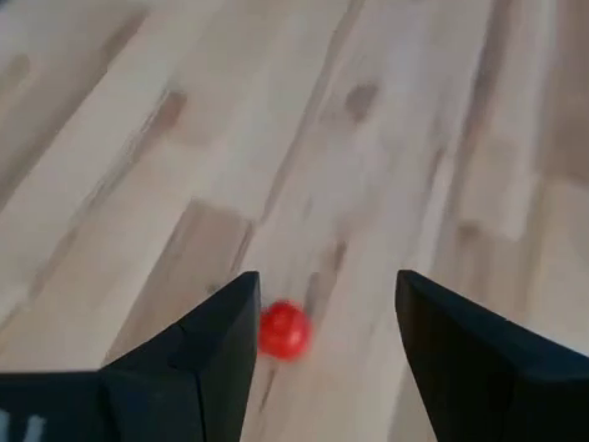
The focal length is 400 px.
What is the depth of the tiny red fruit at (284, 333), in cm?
18.4
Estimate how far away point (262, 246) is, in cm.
21.9
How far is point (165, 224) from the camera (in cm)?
22.1
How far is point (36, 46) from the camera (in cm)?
26.6
